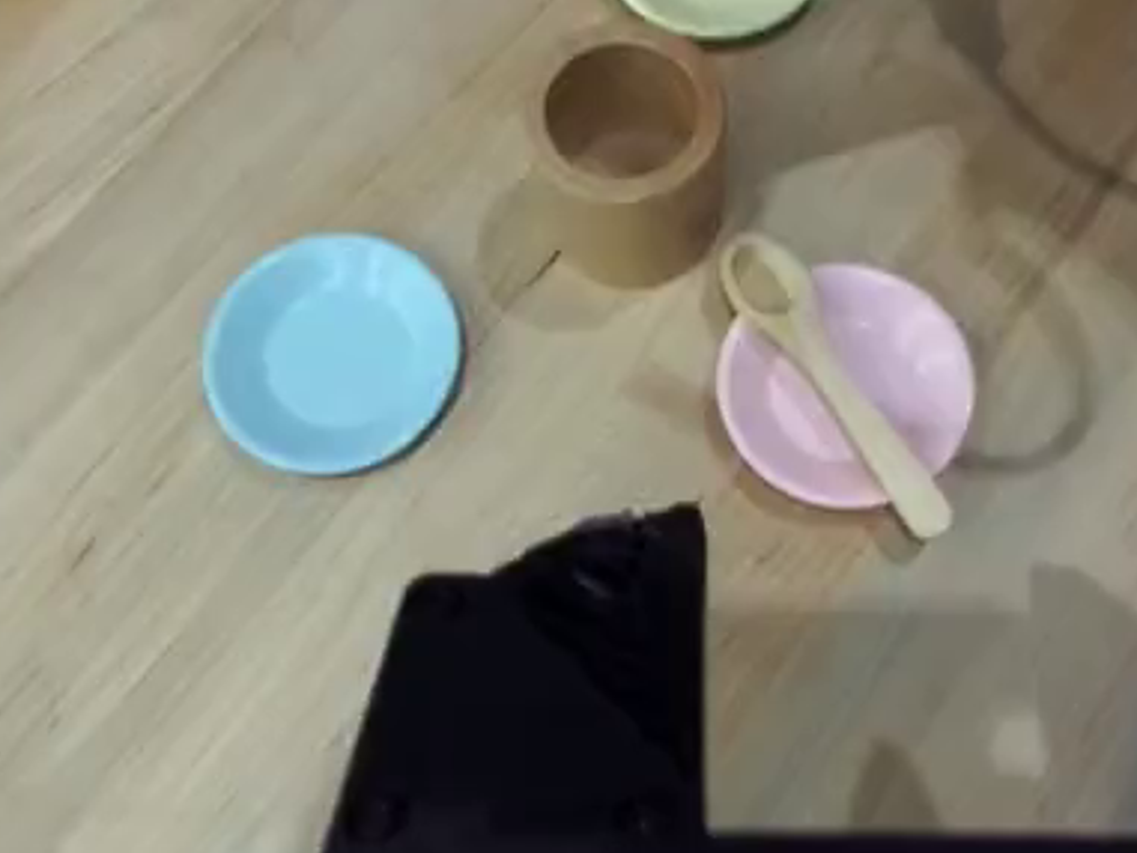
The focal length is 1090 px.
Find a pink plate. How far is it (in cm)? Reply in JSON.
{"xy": [899, 344], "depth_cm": 34.2}
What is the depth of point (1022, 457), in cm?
33.9
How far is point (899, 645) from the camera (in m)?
0.324
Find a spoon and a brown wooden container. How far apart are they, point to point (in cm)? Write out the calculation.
Spoon: pixel (765, 275), depth: about 33.9 cm
Brown wooden container: pixel (628, 99), depth: about 33.6 cm
Offset across the image: about 6.9 cm
Depth offset = 33.9 - 33.6 = 0.3 cm
Total distance = sqrt(offset across the image^2 + depth offset^2) = sqrt(6.9^2 + 0.3^2) = 6.9 cm
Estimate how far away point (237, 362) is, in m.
0.339
